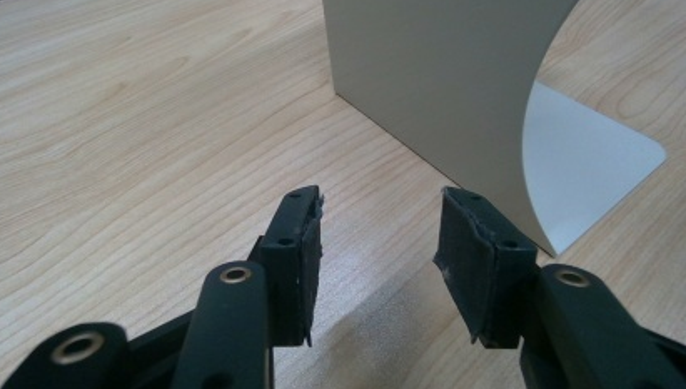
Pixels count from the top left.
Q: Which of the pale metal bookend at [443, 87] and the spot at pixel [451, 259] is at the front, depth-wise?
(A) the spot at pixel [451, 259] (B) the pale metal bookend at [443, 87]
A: A
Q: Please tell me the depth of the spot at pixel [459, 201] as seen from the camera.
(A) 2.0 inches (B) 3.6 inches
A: B
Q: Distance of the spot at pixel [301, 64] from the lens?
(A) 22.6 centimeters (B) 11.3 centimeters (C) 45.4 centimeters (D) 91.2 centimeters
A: A
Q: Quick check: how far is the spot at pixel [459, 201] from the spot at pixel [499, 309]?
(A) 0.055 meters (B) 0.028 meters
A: B
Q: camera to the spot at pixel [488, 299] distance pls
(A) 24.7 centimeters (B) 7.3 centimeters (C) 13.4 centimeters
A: B
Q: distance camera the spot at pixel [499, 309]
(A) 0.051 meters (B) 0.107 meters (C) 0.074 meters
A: C
